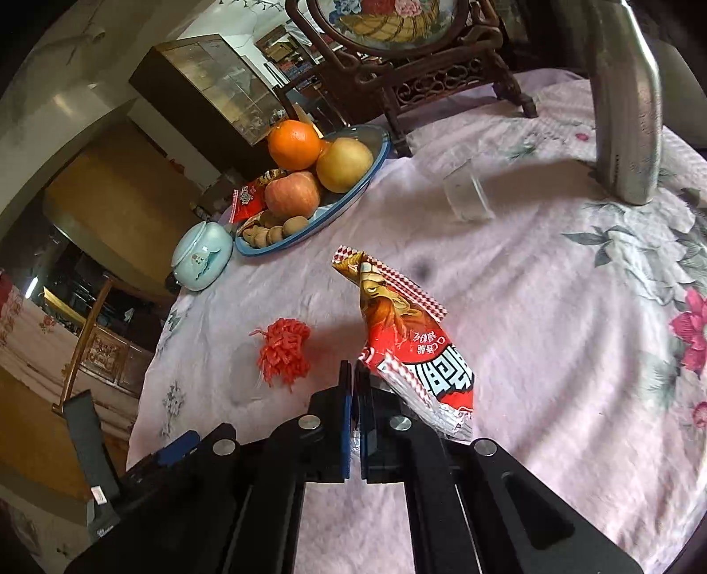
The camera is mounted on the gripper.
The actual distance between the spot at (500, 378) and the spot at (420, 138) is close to 0.345 metres.
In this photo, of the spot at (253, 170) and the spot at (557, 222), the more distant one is the spot at (253, 170).
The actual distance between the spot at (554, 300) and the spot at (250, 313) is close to 0.318 metres.
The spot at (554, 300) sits 0.144 metres from the camera.
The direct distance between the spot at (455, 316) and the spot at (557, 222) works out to 0.117 metres.
